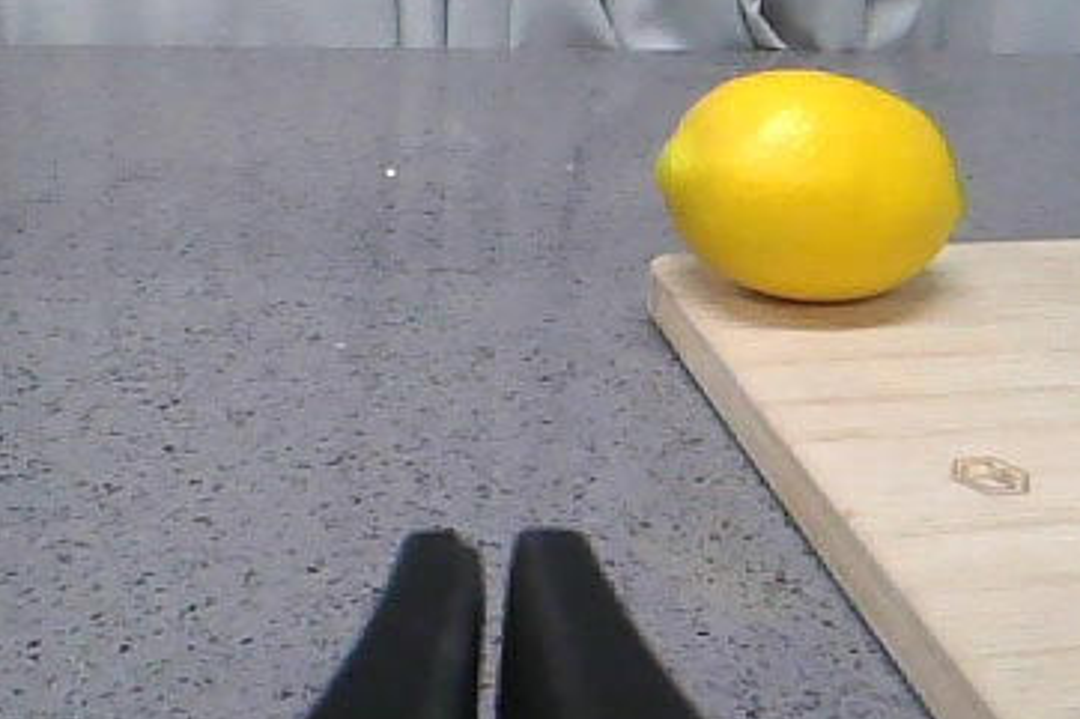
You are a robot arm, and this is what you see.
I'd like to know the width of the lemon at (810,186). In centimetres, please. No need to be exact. ~8cm
